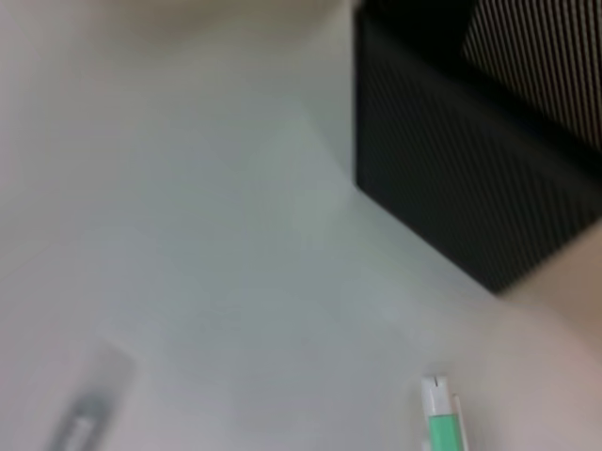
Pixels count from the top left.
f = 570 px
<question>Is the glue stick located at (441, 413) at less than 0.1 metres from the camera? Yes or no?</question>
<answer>No.</answer>
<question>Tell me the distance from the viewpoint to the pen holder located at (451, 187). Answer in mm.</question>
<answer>171</answer>
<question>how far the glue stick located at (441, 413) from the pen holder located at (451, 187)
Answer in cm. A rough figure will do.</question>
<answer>9</answer>
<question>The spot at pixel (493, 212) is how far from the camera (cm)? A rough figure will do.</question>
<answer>16</answer>
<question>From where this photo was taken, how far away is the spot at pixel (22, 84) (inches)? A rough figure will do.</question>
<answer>10</answer>
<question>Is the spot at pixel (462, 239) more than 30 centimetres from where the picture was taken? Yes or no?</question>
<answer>No.</answer>
